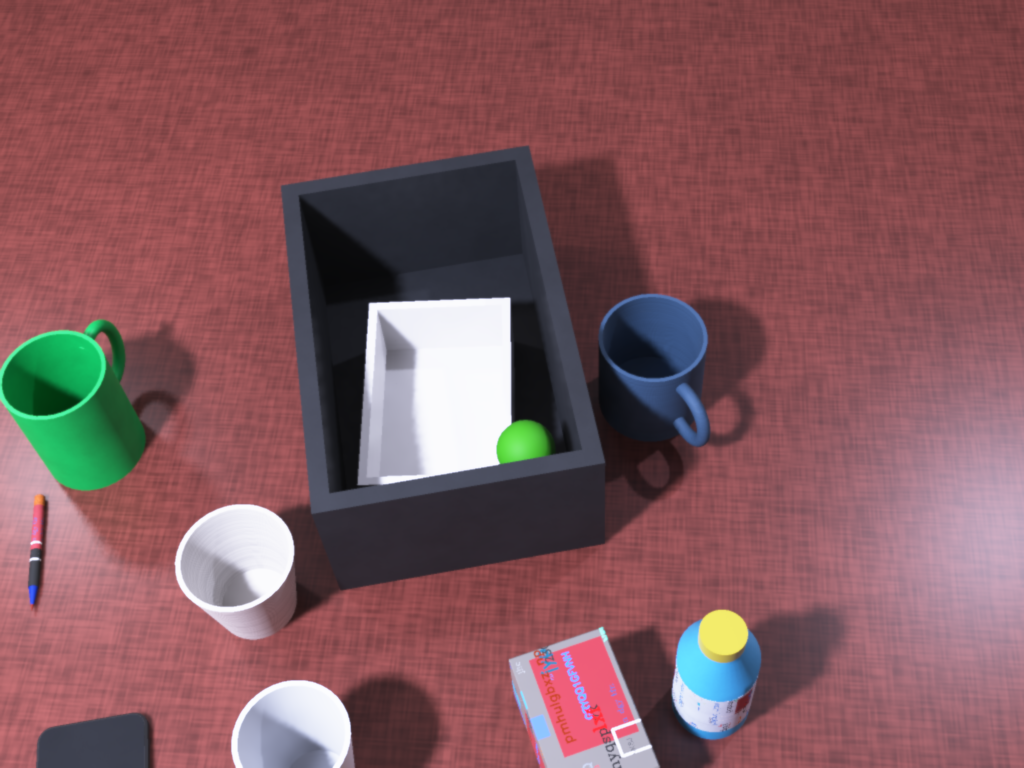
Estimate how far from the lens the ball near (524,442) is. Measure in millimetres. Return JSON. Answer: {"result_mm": 939}
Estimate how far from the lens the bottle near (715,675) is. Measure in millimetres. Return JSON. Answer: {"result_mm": 838}
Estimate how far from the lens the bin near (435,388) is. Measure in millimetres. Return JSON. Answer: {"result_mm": 1080}
